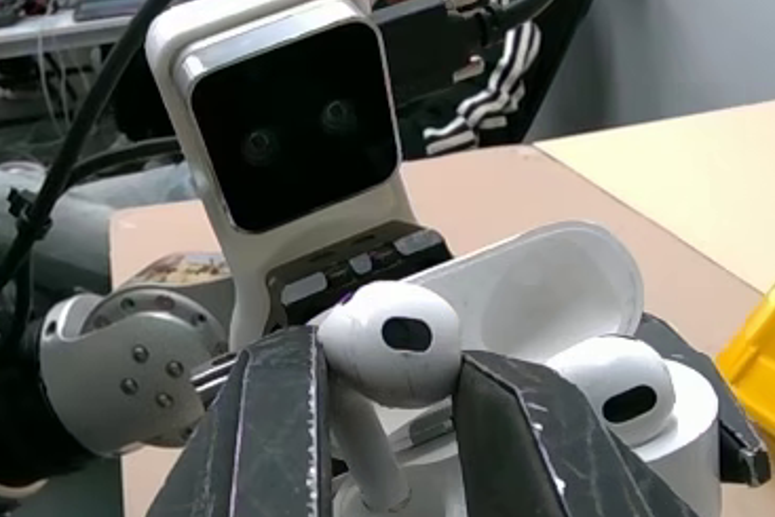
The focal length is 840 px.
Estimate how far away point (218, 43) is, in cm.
16.4
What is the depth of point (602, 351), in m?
0.12
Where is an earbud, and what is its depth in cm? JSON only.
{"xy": [619, 372], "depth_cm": 11.4}
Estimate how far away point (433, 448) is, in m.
0.12
